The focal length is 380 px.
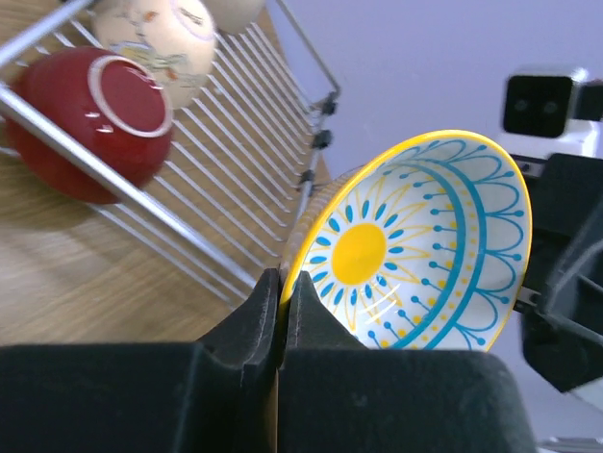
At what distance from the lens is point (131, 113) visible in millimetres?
256

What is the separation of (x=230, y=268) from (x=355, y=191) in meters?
0.176

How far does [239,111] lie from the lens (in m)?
0.533

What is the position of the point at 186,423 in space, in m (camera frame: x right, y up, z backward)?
(-0.012, -0.020, -0.037)

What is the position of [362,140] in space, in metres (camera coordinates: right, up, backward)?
(0.115, 0.162, -0.714)

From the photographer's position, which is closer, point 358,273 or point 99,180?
point 358,273

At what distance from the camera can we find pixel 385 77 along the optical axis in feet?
2.175

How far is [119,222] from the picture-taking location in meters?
0.345

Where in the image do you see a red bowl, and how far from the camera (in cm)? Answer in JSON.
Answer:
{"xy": [95, 122], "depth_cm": 23.9}

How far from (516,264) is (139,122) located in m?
0.245

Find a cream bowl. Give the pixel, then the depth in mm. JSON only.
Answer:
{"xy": [159, 36], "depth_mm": 317}

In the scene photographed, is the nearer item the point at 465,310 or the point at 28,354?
the point at 28,354

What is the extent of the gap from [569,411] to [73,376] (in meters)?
0.853

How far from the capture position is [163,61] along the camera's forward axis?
32.7 cm

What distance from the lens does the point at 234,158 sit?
1.624 ft

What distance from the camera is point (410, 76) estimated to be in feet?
2.112

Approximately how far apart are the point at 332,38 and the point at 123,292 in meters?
0.576

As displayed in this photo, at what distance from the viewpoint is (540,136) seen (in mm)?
254
